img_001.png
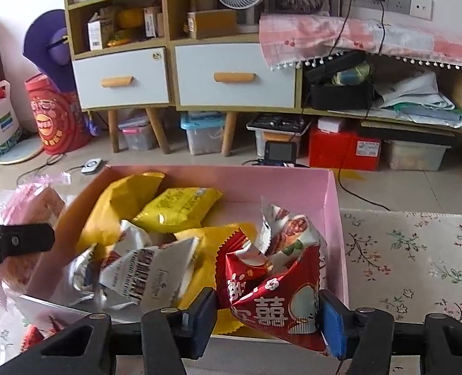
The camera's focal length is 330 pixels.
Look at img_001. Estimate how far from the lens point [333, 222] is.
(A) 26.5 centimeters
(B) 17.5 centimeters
A
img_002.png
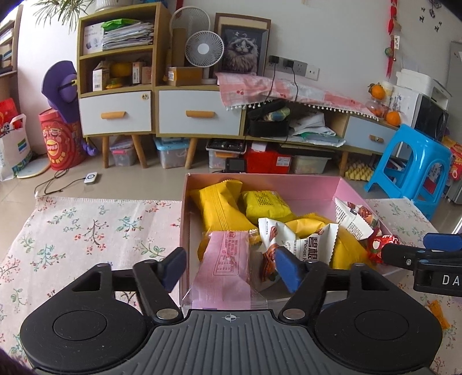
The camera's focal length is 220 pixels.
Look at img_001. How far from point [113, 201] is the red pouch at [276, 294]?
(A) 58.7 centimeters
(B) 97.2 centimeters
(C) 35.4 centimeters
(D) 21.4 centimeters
D
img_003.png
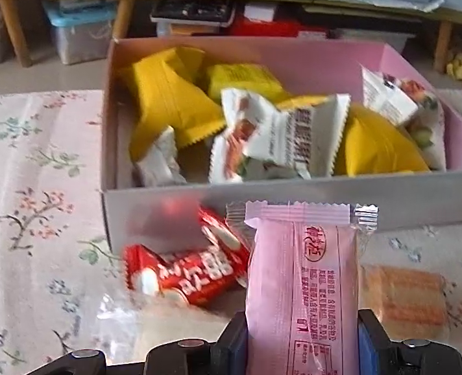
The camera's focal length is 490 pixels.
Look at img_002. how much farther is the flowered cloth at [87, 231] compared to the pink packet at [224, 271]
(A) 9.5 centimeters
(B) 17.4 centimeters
A
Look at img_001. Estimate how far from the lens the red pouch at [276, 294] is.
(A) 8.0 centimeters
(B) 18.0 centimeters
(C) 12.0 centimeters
C
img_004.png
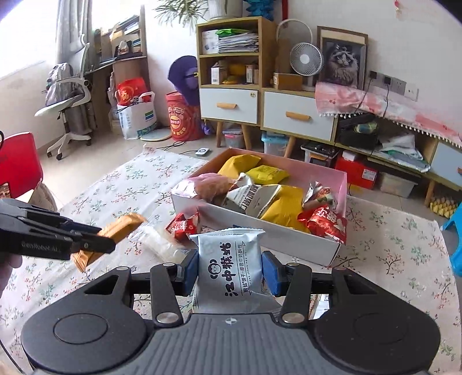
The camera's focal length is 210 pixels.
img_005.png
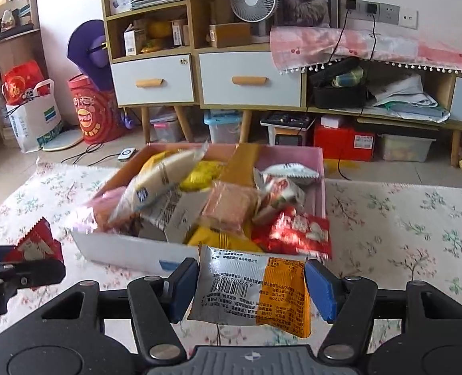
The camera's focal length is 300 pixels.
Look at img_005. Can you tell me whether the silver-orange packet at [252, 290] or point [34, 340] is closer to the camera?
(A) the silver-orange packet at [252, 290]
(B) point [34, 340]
B
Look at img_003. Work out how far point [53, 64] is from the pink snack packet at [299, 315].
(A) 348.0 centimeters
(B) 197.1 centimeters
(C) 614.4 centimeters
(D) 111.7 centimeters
D
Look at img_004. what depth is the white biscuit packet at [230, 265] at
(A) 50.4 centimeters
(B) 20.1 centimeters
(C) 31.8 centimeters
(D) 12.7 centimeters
D
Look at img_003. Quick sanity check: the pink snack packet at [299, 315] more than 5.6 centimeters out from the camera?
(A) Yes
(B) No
A
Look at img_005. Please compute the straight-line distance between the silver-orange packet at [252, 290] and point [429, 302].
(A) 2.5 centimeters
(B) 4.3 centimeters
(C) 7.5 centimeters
C
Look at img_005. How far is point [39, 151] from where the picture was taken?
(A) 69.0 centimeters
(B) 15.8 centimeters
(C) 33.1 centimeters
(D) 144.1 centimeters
D
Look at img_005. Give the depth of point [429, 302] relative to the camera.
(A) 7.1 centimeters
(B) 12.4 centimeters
A
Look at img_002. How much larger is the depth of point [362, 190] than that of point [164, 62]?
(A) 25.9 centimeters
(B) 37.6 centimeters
A
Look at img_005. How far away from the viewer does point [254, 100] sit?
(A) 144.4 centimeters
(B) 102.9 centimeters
B
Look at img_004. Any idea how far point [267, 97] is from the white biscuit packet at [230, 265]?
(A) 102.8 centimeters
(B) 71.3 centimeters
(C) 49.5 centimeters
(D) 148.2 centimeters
A
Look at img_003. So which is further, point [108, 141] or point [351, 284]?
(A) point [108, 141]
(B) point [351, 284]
A
